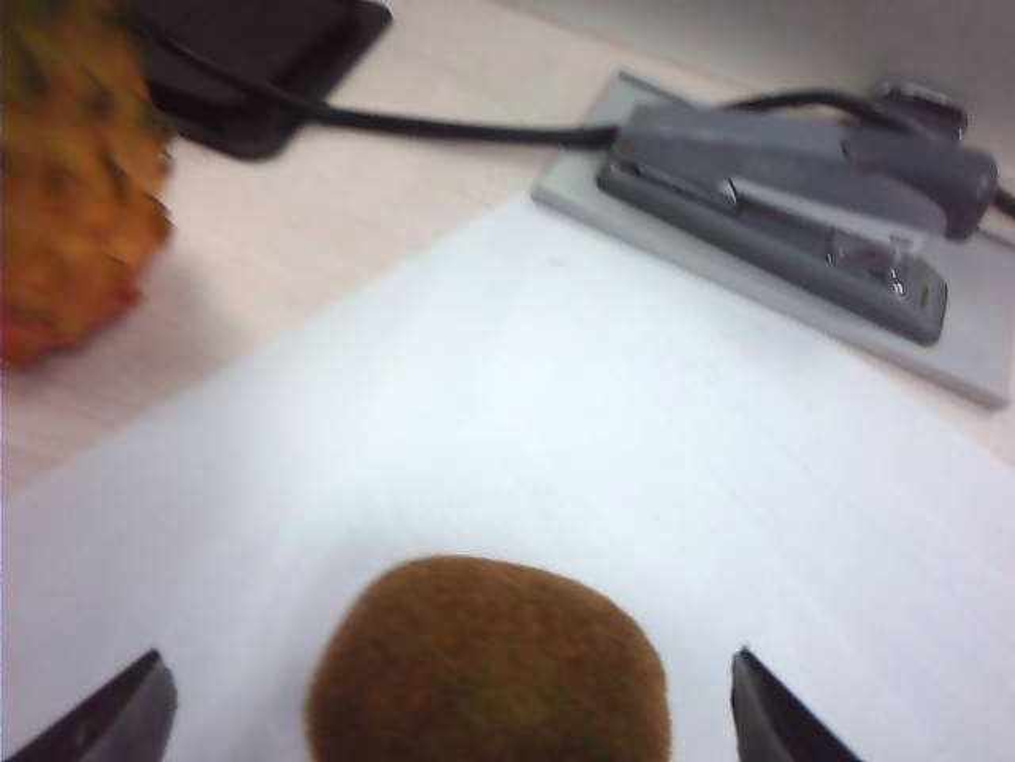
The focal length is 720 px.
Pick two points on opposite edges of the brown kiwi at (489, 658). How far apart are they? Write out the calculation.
Physical span ≈ 6.4 cm
Opposite edges: (322, 658), (658, 658)
Span in the image = 658 - 322 = 336 px
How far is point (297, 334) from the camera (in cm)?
22.0
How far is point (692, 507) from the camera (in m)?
0.21
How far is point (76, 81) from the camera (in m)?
0.15
